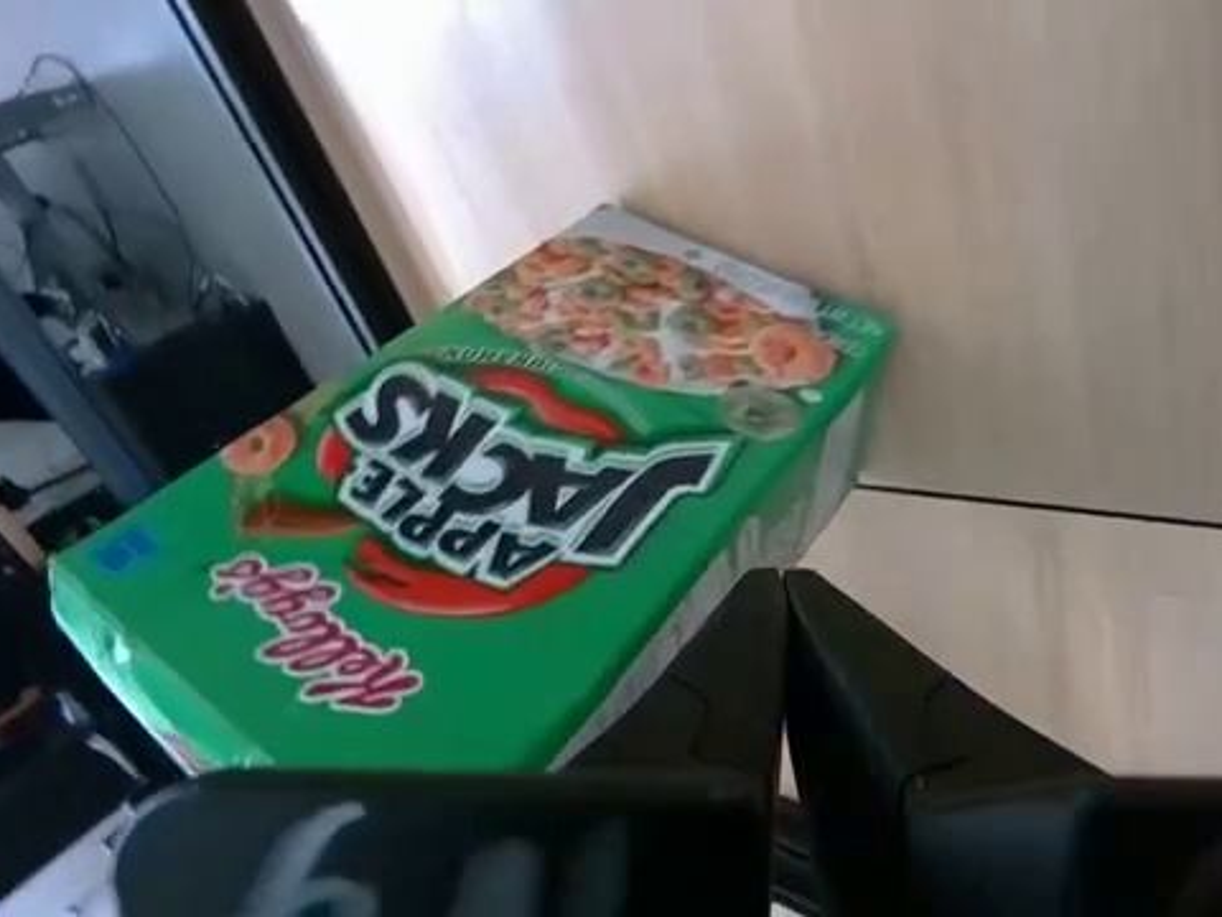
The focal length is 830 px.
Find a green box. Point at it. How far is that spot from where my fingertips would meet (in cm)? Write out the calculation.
Where the fingertips would meet: pixel (789, 609), depth: about 11.0 cm
Green box: pixel (406, 594), depth: about 11.2 cm
Forward = object depth - fingertip depth = 11.2 - 11.0 = 0.2 cm
Right of the fingertips: about -5.2 cm
Down from the fingertips: about -0.1 cm
Straight-line distance = sqrt(forward^2 + right^2 + down^2) = sqrt(0.2^2 + (-5.2)^2 + (-0.1)^2) = 5.2 cm
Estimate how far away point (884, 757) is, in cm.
6.2
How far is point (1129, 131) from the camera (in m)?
0.119
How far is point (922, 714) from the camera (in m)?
0.067
